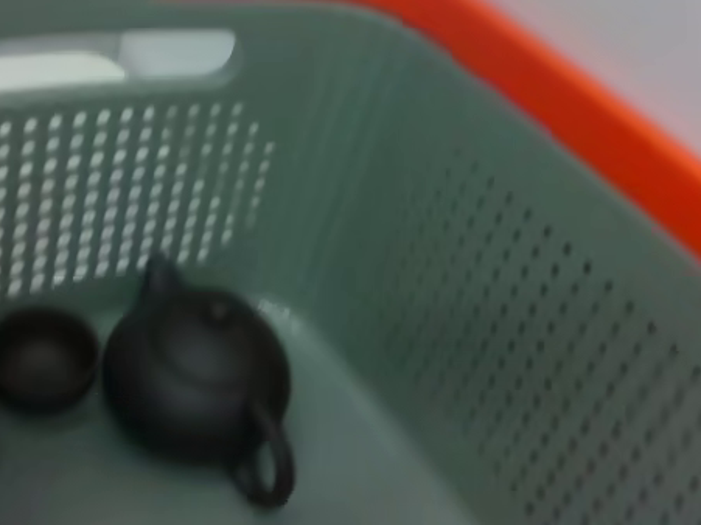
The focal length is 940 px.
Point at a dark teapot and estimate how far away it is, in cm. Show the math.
Location: (196, 373)
Opposite edges: (114, 330), (280, 418)
Apparent size = sqrt((280 - 114)**2 + (418 - 330)**2) = 188 px
True size ~ 8.2 cm
Depth = focal length * true size / apparent size = 940 * 8.2 / 188 = 41.0 cm
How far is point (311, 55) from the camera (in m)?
0.420
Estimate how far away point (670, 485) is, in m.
0.334
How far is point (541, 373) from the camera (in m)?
0.375
